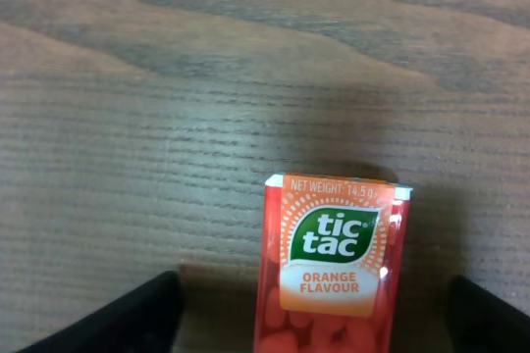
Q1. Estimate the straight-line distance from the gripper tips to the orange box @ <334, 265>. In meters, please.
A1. 0.021

